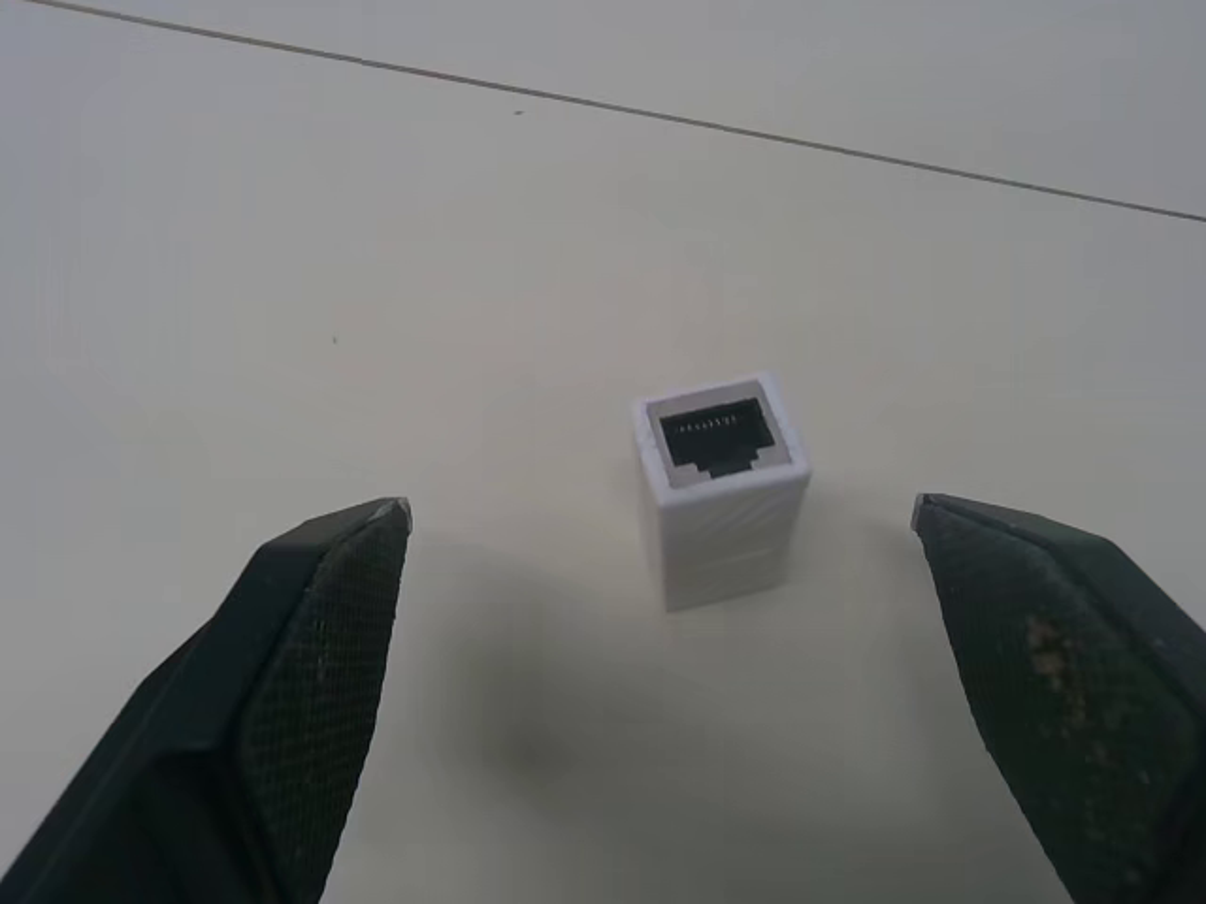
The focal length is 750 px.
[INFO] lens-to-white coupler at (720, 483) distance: 3.9 in
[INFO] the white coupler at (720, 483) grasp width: 0.9 in
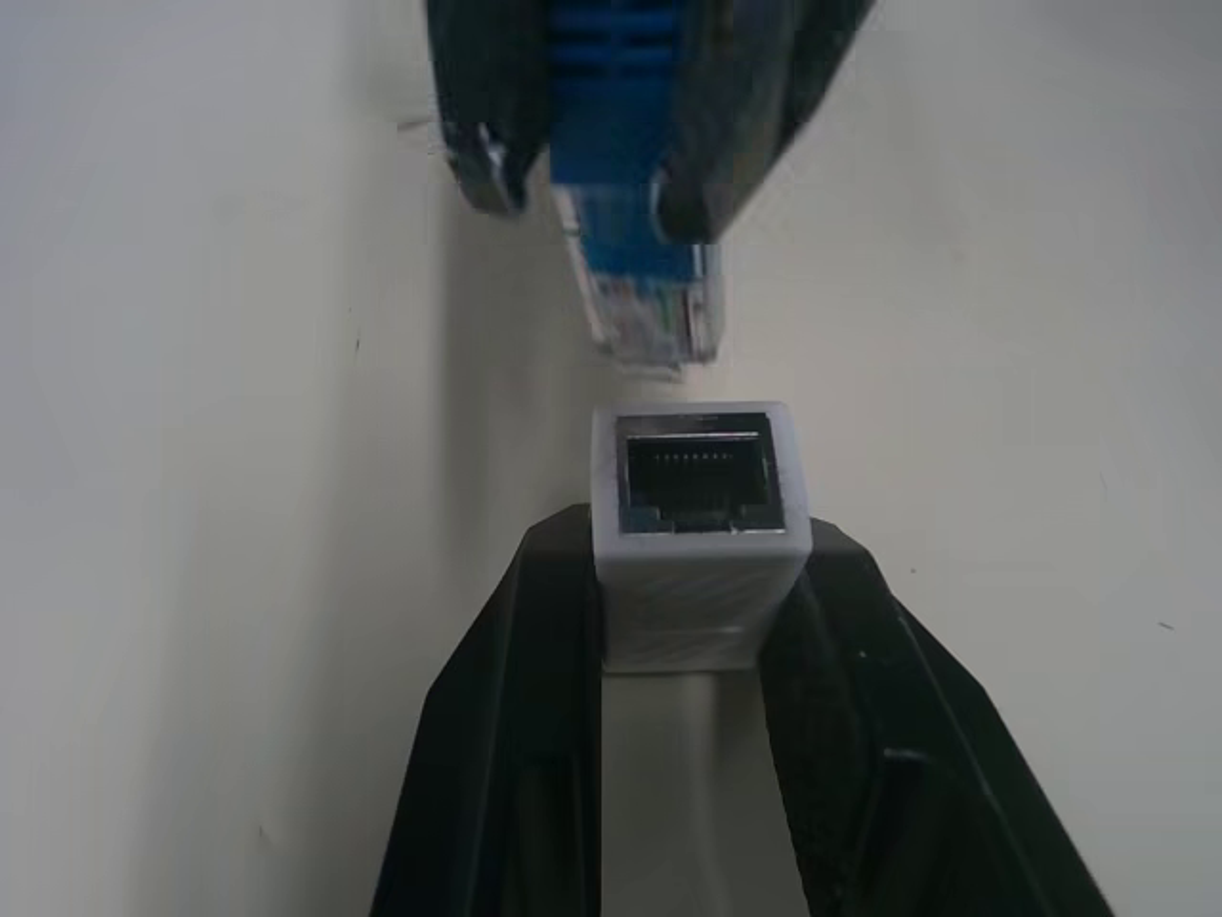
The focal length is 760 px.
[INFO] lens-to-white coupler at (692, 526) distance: 2.9 in
